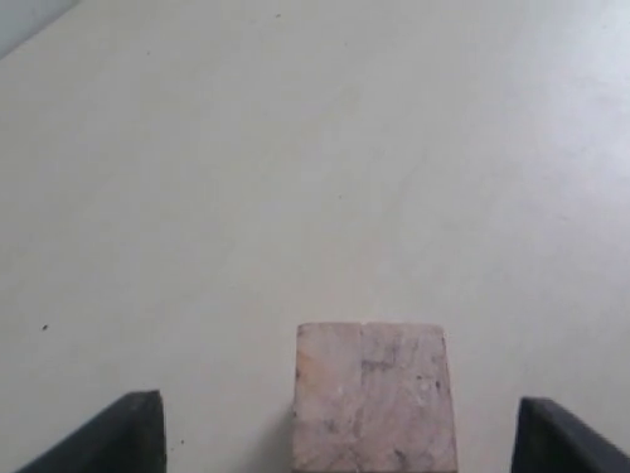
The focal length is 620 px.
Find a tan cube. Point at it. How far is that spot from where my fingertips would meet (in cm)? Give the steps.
Where the fingertips would meet: pixel (348, 439), depth: about 12.0 cm
Tan cube: pixel (373, 448), depth: about 14.5 cm
Forward = object depth - fingertip depth = 14.5 - 12.0 = 2.5 cm
Right of the fingertips: about 0.6 cm
Down from the fingertips: about 0.9 cm
Distance = sqrt(forward^2 + right^2 + down^2) = sqrt(2.5^2 + 0.6^2 + 0.9^2) = 2.7 cm
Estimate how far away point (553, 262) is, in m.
0.223
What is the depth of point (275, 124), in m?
0.264
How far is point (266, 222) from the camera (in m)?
0.234
